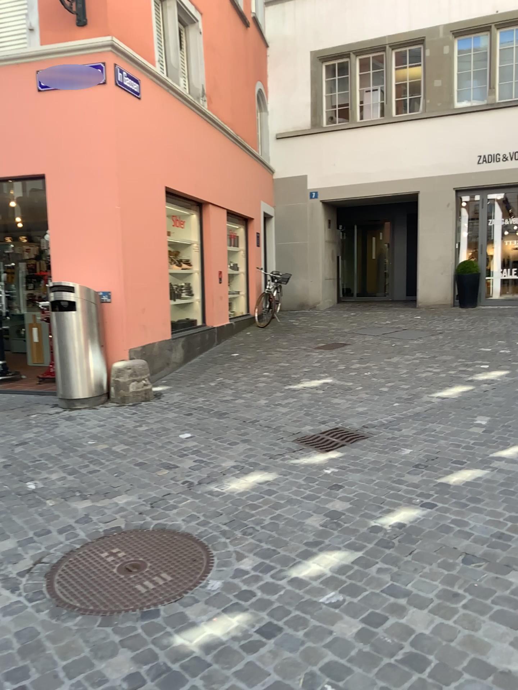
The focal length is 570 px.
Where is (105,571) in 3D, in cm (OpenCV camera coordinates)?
(-71, 105, 263)

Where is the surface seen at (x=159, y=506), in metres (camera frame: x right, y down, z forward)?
(-0.58, 0.95, 3.32)

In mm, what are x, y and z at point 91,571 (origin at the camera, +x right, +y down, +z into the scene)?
(-771, 1047, 2631)

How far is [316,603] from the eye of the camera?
7.45 feet

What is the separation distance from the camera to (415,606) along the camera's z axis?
87.2 inches

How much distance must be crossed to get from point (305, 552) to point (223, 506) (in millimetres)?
717

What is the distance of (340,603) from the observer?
2.26 meters

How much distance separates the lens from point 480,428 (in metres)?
4.34

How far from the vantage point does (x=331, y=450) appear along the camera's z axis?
13.6 feet

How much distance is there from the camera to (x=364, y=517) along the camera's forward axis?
3014 millimetres

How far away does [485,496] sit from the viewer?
3.20 meters

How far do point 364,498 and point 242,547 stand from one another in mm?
834

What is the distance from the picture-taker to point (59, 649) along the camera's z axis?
6.88 feet

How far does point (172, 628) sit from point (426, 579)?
105 centimetres

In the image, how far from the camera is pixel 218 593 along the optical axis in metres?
2.40
